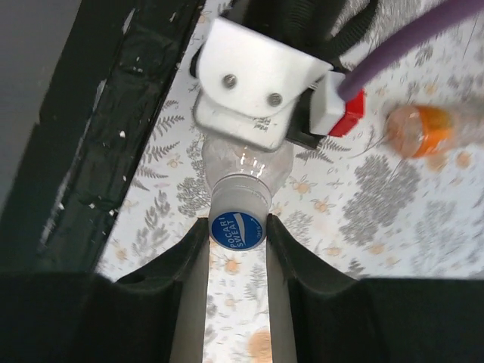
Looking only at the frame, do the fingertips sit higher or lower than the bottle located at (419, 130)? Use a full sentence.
The fingertips are lower in the frame.

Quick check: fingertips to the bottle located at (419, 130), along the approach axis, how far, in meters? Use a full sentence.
Measured along the approach axis, the fingertips are short of the bottle located at (419, 130) by 0.167 meters.

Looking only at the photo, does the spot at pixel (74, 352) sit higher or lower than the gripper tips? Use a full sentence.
The spot at pixel (74, 352) is lower in the photo.

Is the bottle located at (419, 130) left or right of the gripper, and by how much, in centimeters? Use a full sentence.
The lateral offset of the bottle located at (419, 130) from the gripper fingertips is 19.0 centimeters to the right.

